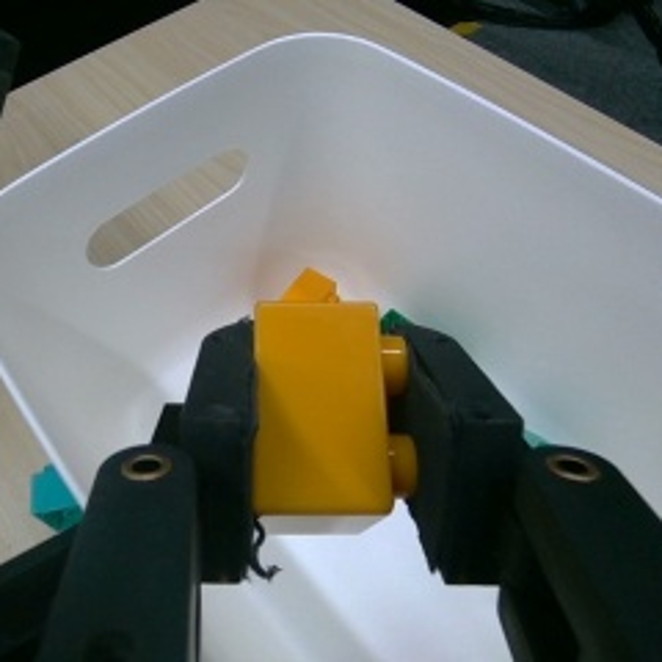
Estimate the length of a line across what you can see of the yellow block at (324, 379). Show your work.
Real size: about 3.3 cm
Endpoints: (324, 304), (324, 514)
Size in the image = 514 - 304 = 210 px
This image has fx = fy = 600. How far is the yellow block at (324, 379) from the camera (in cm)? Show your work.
Depth = focal length * real size / size in the image = 600 * 3.3 / 210 = 9.4 cm
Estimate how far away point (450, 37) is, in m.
0.48
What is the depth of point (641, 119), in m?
1.33
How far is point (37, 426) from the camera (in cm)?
15.1
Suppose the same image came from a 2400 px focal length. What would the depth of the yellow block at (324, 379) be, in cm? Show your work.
Depth = focal length * real size / size in the image = 2400 * 3.3 / 210 = 37.7 cm
